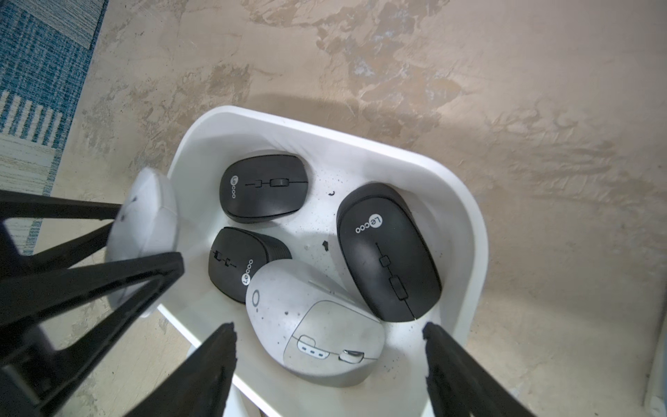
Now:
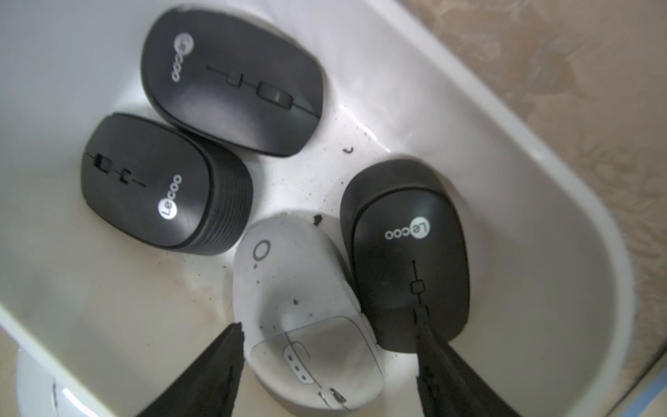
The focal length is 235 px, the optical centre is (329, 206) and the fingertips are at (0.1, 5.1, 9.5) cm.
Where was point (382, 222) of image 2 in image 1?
[352, 224]
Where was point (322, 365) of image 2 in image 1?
[326, 339]
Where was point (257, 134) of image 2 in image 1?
[278, 205]
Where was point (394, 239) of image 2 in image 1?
[361, 232]
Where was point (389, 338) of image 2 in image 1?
[383, 309]
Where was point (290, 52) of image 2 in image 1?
[282, 158]
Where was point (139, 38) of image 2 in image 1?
[218, 187]
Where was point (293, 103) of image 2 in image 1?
[289, 181]
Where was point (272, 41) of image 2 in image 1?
[272, 157]
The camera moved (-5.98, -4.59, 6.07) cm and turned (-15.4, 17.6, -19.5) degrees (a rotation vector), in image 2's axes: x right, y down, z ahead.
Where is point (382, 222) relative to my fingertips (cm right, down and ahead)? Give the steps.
Match in image 1: (352, 224)
Lens distortion: small
With the camera's turn undone = (352, 224) rotated by (15.4, -17.6, 19.5) degrees = (283, 155)
Parallax in x = 283 − 382 = -99 px
Pixels from centre = 283 − 329 = -46 px
Depth = (focal length × move right − pixels from centre × move ahead) ÷ parallax = (235 × (-5.98) − (-46) × 6.07) ÷ (-99) = (-1405.3 − (-279.22)) ÷ (-99) = -1126.08 ÷ (-99) = 11.4 cm
Right of the camera = (x − centre x) × depth ÷ focal length = (382 − 329) × 11.4 ÷ 235 = 2.6 cm
Down from the camera = (y − centre y) × depth ÷ focal length = (222 − 206) × 11.4 ÷ 235 = 0.8 cm
From the fingertips = (right, down, depth) − fingertips = (2.6, 0.8, 11.4) − (0.1, 5.1, 9.5) = (2.5, -4.3, 1.9) cm
Between the fingers? no
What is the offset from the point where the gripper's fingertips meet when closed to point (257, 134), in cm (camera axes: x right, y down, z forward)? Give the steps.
Match in image 1: (278, 205)
Lens distortion: small
With the camera's turn undone = (278, 205) rotated by (15.4, -17.6, 19.5) degrees = (206, 102)
Parallax in x = 206 − 257 = -51 px
Pixels from centre = 206 − 329 = -123 px
Depth = (focal length × move right − pixels from centre × move ahead) ÷ parallax = (235 × (-5.98) − (-123) × 6.07) ÷ (-51) = (-1405.3 − (-746.61)) ÷ (-51) = -658.69 ÷ (-51) = 12.9 cm
Right of the camera ≈ -4.0 cm
Down from the camera ≈ -3.7 cm
From the fingertips = (right, down, depth) − fingertips = (-4.0, -3.7, 12.9) − (0.1, 5.1, 9.5) = (-4.1, -8.8, 3.4) cm
Between the fingers? no
